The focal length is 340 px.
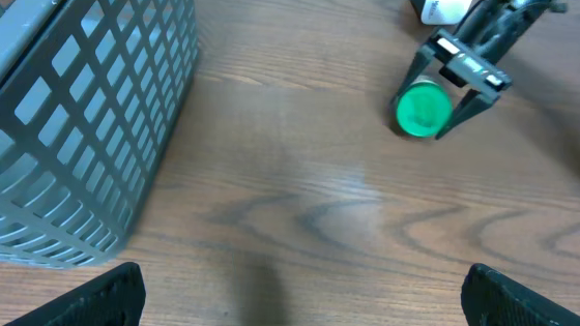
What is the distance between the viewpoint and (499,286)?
7.7 centimetres

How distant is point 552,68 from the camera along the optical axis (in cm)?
58.0

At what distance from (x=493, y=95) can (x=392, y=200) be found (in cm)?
16.7

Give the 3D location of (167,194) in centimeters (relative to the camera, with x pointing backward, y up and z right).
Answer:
(-41.2, -3.8, -14.8)

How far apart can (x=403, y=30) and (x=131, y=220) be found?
0.538 meters

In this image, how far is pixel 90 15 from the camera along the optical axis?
8.82 inches

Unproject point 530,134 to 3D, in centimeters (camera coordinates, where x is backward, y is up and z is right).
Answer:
(-49.9, 4.5, 37.0)

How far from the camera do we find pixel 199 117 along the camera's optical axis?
47.3cm

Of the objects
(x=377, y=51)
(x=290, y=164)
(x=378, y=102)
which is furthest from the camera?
(x=377, y=51)

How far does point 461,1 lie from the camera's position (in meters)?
0.566

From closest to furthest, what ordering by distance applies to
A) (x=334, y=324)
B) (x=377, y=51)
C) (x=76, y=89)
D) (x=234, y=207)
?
(x=76, y=89), (x=334, y=324), (x=234, y=207), (x=377, y=51)

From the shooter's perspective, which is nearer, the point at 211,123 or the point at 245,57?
the point at 211,123

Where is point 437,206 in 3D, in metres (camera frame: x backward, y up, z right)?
(-0.428, -0.056, 0.191)

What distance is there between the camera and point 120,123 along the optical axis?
0.287m

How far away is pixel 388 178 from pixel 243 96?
0.779 feet

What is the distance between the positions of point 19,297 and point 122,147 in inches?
7.83

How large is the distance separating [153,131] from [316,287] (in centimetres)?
24.6

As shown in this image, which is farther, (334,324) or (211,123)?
(211,123)

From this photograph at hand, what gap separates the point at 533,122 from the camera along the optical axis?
0.511 m

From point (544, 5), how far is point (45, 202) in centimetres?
47.0

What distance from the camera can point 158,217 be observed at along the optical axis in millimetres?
396

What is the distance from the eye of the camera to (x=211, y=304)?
13.93 inches

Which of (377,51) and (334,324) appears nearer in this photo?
(334,324)
